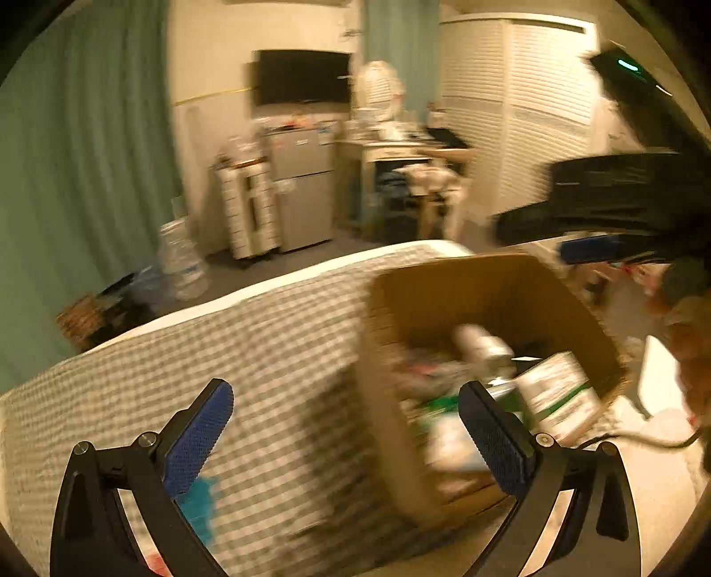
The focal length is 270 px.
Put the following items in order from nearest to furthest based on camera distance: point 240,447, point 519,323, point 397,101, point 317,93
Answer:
1. point 240,447
2. point 519,323
3. point 317,93
4. point 397,101

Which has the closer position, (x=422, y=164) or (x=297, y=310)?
(x=297, y=310)

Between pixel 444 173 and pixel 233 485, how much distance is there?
5.507 feet

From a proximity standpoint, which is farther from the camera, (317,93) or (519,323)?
(317,93)

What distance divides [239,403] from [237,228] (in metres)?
1.371

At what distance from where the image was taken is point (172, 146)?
1.279 m

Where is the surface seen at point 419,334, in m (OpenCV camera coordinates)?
(0.096, 0.040, 0.346)

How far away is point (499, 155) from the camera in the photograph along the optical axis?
1.710 metres

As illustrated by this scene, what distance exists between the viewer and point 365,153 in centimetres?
155.3

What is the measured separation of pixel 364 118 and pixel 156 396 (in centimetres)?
203.9

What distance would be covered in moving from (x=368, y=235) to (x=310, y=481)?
71.28 inches

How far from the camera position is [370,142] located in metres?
1.551

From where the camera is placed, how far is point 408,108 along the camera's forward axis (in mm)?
1805

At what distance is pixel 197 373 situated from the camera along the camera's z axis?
1.103ft

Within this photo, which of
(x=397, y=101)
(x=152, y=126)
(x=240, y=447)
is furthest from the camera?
(x=397, y=101)

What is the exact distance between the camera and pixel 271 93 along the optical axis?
1347 millimetres

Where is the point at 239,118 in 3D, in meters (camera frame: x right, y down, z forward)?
(-0.687, -1.205, 1.387)

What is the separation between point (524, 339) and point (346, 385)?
27.3 cm

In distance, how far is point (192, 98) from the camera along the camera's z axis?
1149mm

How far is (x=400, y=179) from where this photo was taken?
148.3 cm

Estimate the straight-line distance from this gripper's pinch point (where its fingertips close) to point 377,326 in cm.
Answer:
8.6

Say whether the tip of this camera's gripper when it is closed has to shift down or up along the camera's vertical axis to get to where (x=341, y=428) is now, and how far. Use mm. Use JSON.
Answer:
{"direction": "down", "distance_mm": 109}

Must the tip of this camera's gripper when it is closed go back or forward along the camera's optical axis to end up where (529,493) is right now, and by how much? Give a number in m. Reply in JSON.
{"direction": "back", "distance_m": 0.087}

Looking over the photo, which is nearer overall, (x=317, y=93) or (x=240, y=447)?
(x=240, y=447)

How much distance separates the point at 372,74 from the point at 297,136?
2.940 feet

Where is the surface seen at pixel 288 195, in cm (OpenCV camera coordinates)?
(-33.5, -64.3, 150.9)

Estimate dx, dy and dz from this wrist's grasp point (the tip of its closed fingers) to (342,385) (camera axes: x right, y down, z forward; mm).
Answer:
(-3, 68, 206)
